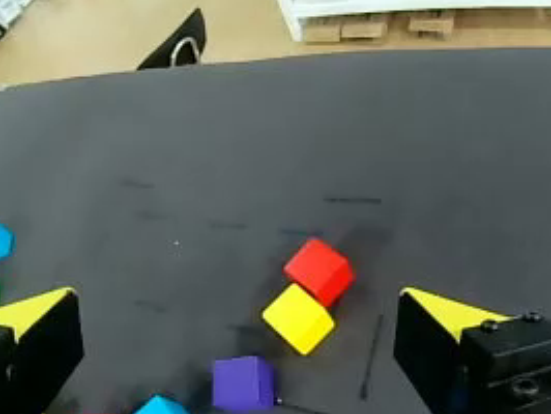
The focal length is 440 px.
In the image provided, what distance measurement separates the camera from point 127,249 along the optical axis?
1.257ft

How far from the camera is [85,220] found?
1.396ft

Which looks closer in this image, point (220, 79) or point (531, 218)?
point (531, 218)

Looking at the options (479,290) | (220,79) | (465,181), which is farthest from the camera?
(220,79)

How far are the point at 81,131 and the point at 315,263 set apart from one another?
395 mm

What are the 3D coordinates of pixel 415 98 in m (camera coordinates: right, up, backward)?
(0.126, 0.094, -0.370)

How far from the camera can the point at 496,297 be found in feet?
0.832

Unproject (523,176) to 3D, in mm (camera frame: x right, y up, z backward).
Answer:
(185, 16, -290)

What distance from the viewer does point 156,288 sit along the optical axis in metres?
0.350

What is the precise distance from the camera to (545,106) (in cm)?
31.4

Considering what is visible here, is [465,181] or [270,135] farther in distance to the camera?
[270,135]

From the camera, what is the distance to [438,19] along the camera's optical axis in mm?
1461

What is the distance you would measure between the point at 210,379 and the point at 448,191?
0.218 metres

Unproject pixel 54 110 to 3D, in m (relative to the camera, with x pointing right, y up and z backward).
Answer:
(-0.334, 0.138, -0.592)

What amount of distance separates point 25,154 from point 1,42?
4.091 meters

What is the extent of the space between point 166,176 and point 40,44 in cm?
332.5

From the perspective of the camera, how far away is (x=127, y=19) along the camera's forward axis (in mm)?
2571

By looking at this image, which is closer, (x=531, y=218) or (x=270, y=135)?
(x=531, y=218)

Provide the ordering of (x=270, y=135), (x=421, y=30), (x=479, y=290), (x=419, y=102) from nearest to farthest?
(x=479, y=290) < (x=419, y=102) < (x=270, y=135) < (x=421, y=30)

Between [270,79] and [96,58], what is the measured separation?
2346 millimetres

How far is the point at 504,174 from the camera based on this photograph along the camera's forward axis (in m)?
0.298

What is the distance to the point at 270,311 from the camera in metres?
0.271

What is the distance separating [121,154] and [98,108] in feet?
0.410
